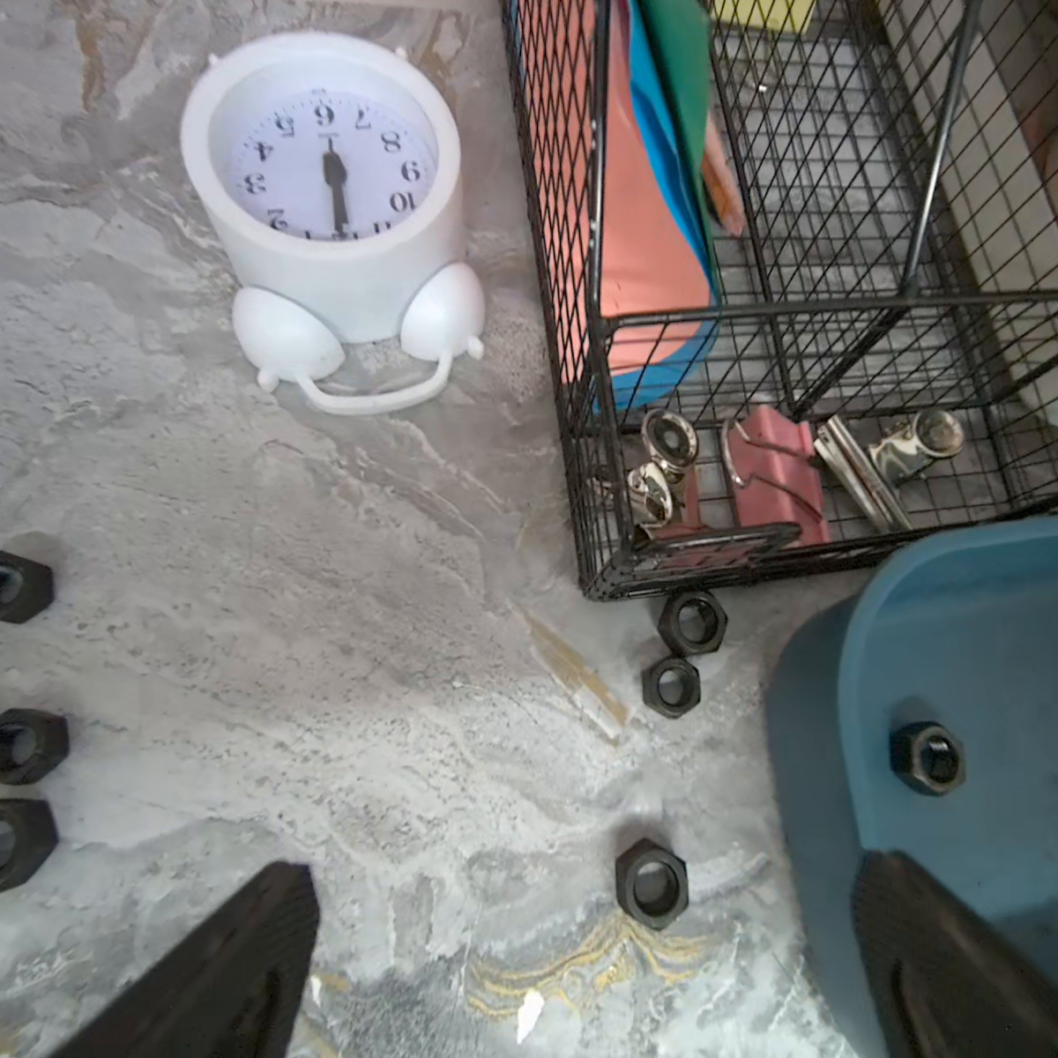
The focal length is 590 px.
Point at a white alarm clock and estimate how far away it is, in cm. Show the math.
Location: (321, 134)
Endpoints: (228, 254), (458, 185)
Size in the image = √((458 − 228)² + (254 − 185)²) = 240 px
Actual size ≈ 7.4 cm
Depth = focal length × actual size / size in the image = 590 × 7.4 / 240 = 18.2 cm
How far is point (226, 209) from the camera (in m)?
0.18
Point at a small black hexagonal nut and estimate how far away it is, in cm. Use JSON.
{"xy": [10, 582], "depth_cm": 17.9}
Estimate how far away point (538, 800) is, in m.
0.19
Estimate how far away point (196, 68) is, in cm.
23.4
